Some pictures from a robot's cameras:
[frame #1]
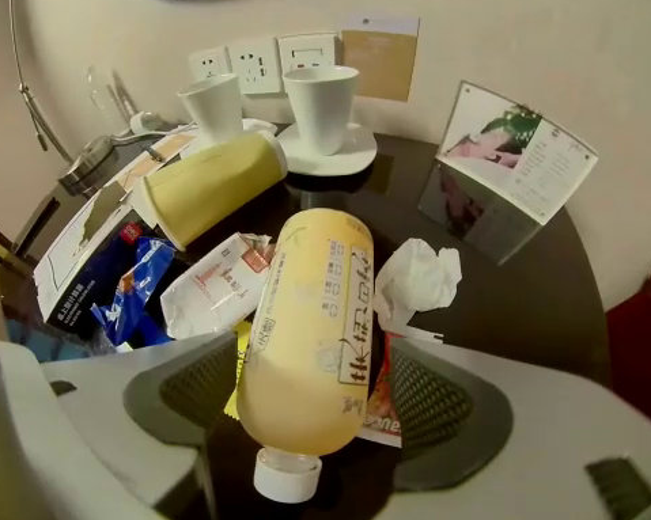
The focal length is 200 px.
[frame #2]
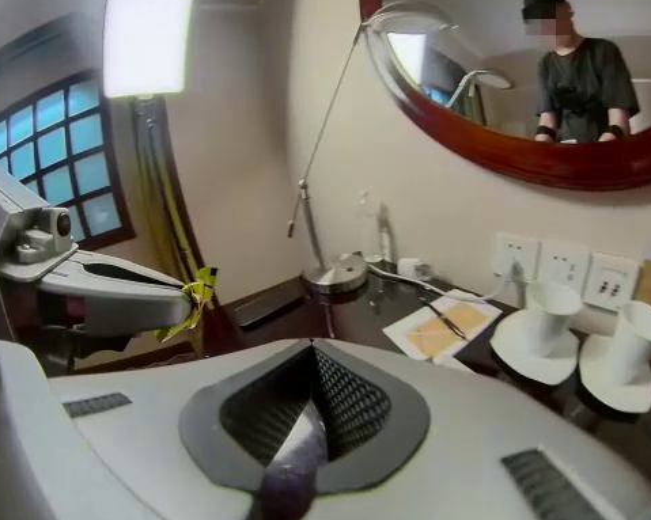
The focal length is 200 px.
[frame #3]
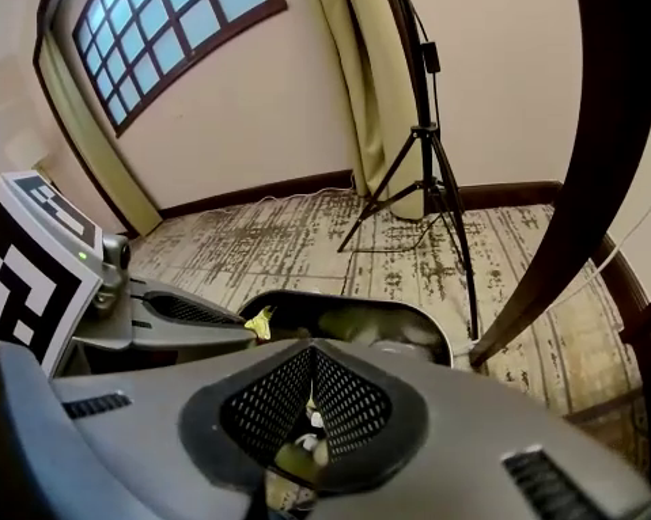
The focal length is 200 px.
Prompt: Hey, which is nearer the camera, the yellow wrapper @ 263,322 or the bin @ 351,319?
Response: the yellow wrapper

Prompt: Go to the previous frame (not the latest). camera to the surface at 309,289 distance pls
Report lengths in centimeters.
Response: approximately 55.2 cm

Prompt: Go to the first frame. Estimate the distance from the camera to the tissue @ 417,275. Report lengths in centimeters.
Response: approximately 15.3 cm

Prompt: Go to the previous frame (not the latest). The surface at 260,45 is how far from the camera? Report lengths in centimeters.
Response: approximately 76.9 cm

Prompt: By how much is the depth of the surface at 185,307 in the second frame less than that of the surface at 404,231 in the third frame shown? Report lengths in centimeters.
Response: 60.6 cm

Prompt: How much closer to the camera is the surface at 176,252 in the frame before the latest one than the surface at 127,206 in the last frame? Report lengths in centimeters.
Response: 40.8 cm

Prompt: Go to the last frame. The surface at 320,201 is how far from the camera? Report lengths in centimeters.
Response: approximately 105.7 cm

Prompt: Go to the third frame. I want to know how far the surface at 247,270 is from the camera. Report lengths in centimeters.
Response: approximately 82.8 cm

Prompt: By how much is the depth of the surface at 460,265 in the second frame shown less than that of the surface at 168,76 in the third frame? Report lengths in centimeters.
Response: 26.1 cm

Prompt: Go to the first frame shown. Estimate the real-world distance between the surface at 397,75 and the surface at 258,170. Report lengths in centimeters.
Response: approximately 24.3 cm

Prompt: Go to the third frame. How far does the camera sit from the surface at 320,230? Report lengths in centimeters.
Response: approximately 88.1 cm

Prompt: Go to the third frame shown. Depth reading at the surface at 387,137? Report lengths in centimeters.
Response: approximately 58.0 cm

